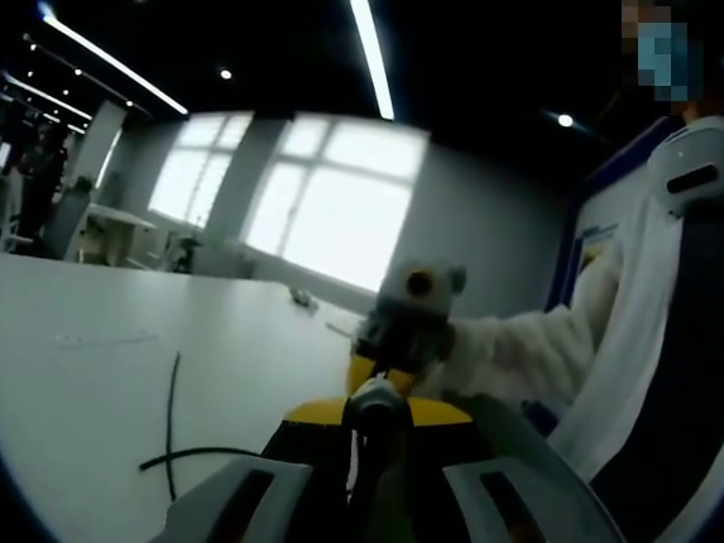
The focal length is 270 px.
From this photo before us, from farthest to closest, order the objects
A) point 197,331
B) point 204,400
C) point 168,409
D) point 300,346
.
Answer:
point 300,346, point 197,331, point 204,400, point 168,409

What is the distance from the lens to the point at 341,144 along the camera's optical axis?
2645mm

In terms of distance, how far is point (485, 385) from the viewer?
0.338 metres

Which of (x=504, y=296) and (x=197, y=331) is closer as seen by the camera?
(x=197, y=331)

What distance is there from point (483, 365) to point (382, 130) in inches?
108.86

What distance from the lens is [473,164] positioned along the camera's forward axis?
2332 millimetres

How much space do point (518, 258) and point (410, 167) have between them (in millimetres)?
1374

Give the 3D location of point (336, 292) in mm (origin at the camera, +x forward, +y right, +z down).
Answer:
(2558, -243, 199)

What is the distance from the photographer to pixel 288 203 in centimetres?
271.9

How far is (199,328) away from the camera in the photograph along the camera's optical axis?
68.4 centimetres

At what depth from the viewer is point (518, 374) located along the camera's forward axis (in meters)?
0.332

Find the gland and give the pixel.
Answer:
[378, 407]

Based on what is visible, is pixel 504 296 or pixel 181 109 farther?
pixel 181 109

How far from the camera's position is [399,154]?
2.519 metres

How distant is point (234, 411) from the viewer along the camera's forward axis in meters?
0.405

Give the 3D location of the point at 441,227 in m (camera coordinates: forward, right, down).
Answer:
(2.366, 0.728, -0.404)

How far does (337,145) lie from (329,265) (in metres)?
1.297

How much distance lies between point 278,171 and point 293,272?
45.95 inches
